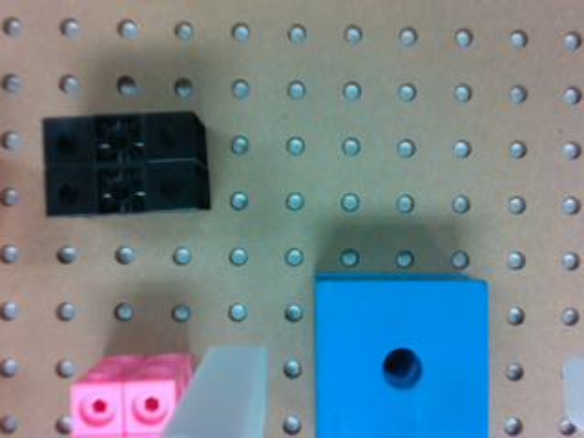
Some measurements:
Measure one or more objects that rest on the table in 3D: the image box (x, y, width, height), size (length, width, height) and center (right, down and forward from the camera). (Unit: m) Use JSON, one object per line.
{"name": "black plastic block", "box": [148, 161, 62, 49], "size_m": [0.019, 0.018, 0.039], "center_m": [-0.043, -0.012, 0.225]}
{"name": "black plastic block", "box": [144, 111, 62, 53], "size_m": [0.019, 0.017, 0.038], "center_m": [-0.044, -0.030, 0.226]}

